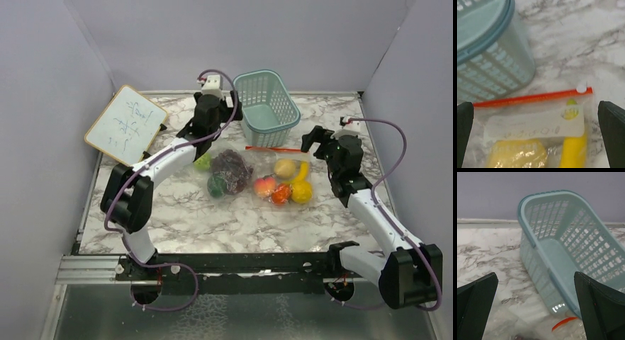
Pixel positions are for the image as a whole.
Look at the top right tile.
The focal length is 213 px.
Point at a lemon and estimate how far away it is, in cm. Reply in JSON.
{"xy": [514, 165], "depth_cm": 26.0}
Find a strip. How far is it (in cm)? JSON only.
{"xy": [511, 101], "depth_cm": 34.4}
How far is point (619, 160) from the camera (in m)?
0.109
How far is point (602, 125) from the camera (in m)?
0.140
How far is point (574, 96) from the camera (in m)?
0.332
